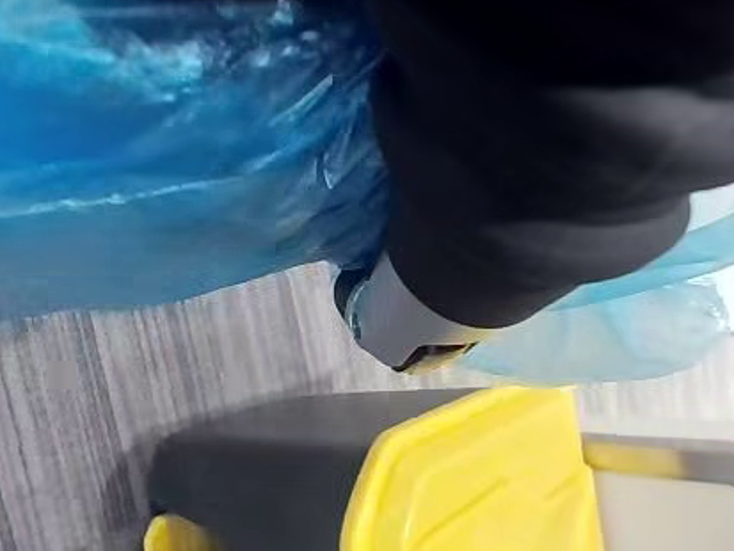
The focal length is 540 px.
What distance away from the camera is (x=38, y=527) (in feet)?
1.86

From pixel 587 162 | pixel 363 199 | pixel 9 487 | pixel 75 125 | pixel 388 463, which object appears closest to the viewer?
pixel 587 162

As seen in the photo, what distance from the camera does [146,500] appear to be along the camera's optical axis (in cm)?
63.7

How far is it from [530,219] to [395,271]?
0.04 m

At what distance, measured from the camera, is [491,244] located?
3.21 inches

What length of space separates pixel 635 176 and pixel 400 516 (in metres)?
0.31

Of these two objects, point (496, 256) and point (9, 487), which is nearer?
point (496, 256)

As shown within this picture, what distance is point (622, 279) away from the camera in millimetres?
108

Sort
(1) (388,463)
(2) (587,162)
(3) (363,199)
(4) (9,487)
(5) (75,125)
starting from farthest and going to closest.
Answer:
(4) (9,487)
(1) (388,463)
(3) (363,199)
(5) (75,125)
(2) (587,162)

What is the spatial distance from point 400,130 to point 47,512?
2.121ft

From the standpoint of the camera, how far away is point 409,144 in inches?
2.99

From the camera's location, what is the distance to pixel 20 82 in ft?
0.25

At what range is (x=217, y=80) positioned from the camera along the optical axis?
80mm

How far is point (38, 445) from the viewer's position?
1.870 feet

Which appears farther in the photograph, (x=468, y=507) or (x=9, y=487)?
(x=9, y=487)

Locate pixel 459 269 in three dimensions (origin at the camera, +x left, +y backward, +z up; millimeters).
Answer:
(-16, -91, 1)

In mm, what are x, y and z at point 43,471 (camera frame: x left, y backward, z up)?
(323, -572, -196)

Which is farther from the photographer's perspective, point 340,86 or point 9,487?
point 9,487

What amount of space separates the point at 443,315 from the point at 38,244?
0.253ft

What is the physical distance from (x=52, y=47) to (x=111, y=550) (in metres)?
0.67

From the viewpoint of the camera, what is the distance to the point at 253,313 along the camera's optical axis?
74.4 centimetres

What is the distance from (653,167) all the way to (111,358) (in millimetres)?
648

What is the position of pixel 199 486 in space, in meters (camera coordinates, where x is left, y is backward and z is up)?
(0.171, -0.574, -0.216)
